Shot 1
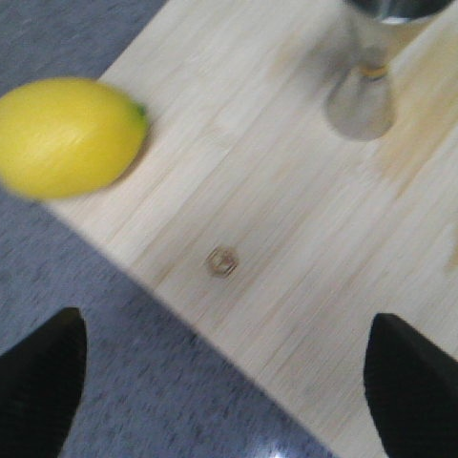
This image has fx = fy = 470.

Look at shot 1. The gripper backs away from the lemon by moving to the right.
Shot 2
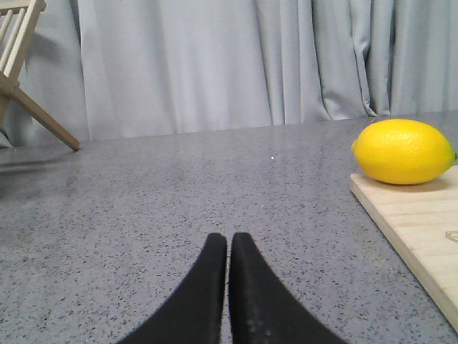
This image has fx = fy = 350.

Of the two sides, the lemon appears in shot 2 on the right.
